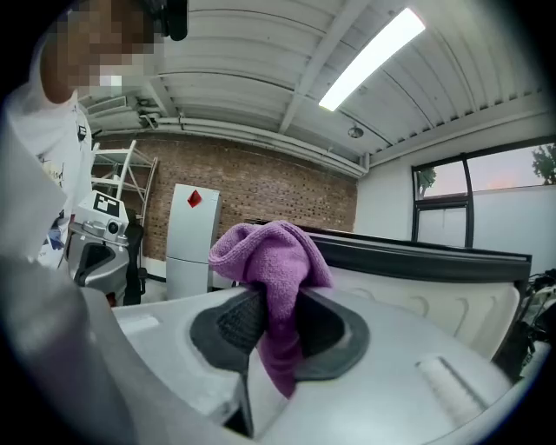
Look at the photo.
[request] What is the direct line distance between the spot at pixel <303, 135> and the spot at pixel <272, 273>? Report lengths in metres. Number only.
[reply] 2.30
[request] How far is the cloth at <271, 261> from where the picture was taken? Report lengths in metres. Number only.
[reply] 0.09
[request] Depth order question: does the spot at pixel <340, 209> come after the spot at pixel <264, 158> going away from the camera?
[reply] yes
[request] depth from camera for the spot at pixel <344, 284>
Report lengths in metres. Number only.
[reply] 0.11
[request] Distance between the cloth at <271, 261> and the spot at pixel <358, 146> please
Report lengths in metres. Number only.
[reply] 2.61
[request] From where this photo was taken, how far away is the spot at pixel <274, 117>? Report lengths in metres. Number only.
[reply] 1.64
